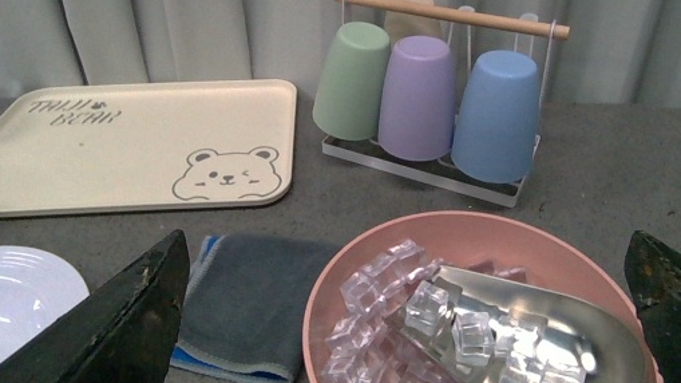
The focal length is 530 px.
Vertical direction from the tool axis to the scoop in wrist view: down
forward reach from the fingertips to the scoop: 0.13 meters
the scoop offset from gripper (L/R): right 0.13 meters
